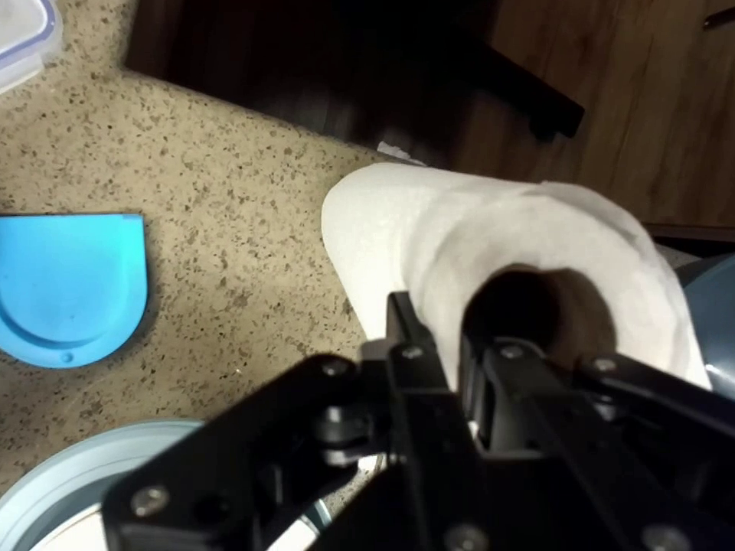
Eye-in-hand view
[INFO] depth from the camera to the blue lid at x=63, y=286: 36 cm
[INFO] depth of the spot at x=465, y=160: 139 cm
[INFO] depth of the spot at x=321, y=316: 43 cm
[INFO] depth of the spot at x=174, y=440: 30 cm
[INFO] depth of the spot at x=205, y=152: 39 cm
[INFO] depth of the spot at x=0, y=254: 35 cm
